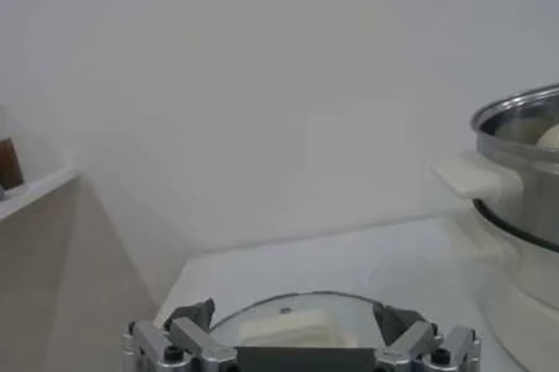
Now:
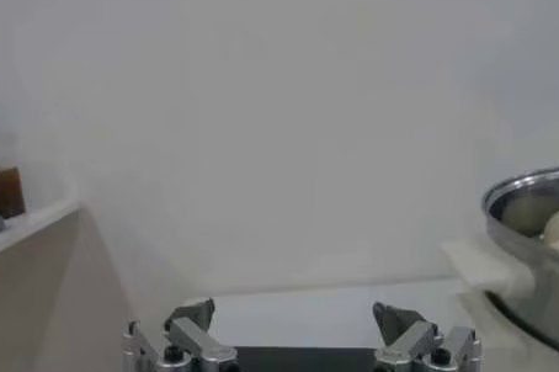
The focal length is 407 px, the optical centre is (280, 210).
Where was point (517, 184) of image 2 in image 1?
[507, 104]
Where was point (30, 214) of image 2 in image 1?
[28, 184]
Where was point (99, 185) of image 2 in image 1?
[94, 151]
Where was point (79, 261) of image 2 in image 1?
[82, 229]
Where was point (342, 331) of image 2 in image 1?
[345, 272]
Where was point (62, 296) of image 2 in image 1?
[69, 265]
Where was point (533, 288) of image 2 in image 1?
[522, 190]
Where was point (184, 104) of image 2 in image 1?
[171, 60]
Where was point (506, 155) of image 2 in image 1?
[498, 88]
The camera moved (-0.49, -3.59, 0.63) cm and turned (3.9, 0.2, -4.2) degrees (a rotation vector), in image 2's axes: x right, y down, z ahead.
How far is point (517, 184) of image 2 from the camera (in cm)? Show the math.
Match in image 1: (507, 104)
Lens distortion: small
Corrected for the turn = (507, 104) rotated by (-3.9, -0.2, 4.2) degrees = (508, 150)
Disparity in y = 150 - 184 = -34 px
Pixels from centre = 150 - 210 = -60 px
Depth = (focal length * move down - pixels from centre * move ahead) / disparity = (407 * (-3.59) - (-60) * 0.63) / (-34) = (-1461.13 - (-37.8)) / (-34) = -1423.33 / (-34) = 41.9 cm
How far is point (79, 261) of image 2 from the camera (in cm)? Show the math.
Match in image 1: (82, 229)
Lens distortion: small
Corrected for the turn = (82, 229) rotated by (-3.9, -0.2, 4.2) degrees = (78, 242)
Disparity in y = 242 - 261 = -19 px
Pixels from centre = 242 - 210 = 32 px
Depth = (focal length * move down - pixels from centre * move ahead) / disparity = (407 * (-3.59) - 32 * 0.63) / (-19) = (-1461.13 - 20.16) / (-19) = -1481.29 / (-19) = 78.0 cm
